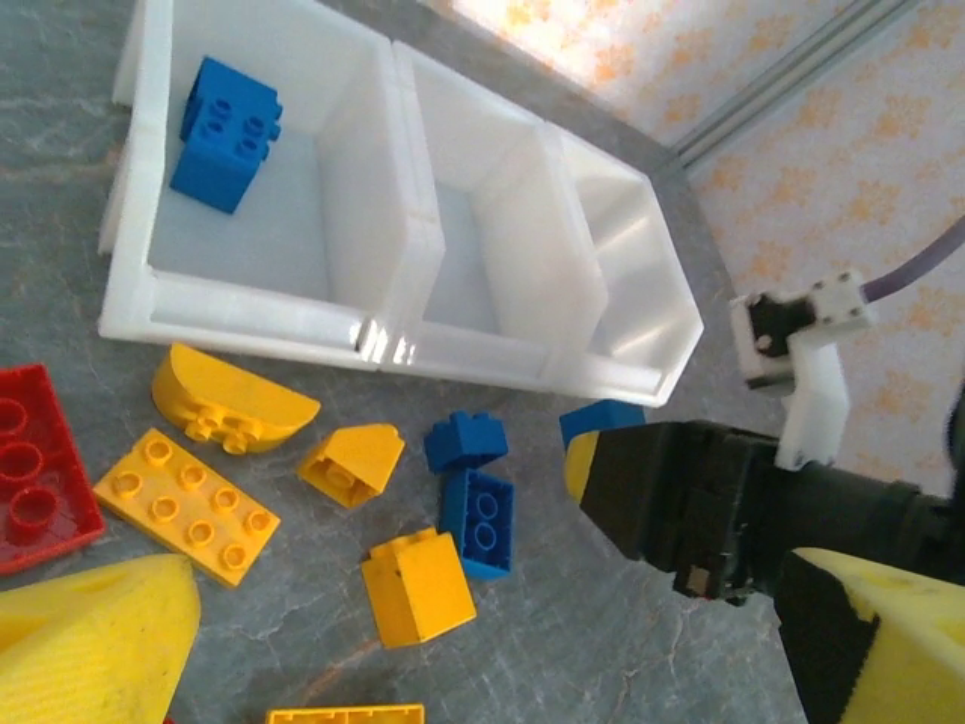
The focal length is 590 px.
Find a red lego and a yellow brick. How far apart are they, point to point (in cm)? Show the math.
Red lego: pixel (52, 516), depth ≈ 19.0 cm
Yellow brick: pixel (159, 489), depth ≈ 22.4 cm
Offset across the image ≈ 1.7 cm
Depth offset = 22.4 - 19.0 = 3.4 cm
Distance = √(offset across the image² + depth offset²) = √(1.7² + 3.4²) = 3.8 cm
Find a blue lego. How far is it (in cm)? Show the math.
Location: (477, 498)
Edge pixels: (475, 578), (478, 471)
Apparent size = √((478 - 475)² + (578 - 471)²) = 107 px
Real size ≈ 5.3 cm
Depth = focal length × real size / apparent size = 590 × 5.3 / 107 = 29.2 cm
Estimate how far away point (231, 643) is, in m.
0.226
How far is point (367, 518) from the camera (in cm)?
28.4
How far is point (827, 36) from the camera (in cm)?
68.7
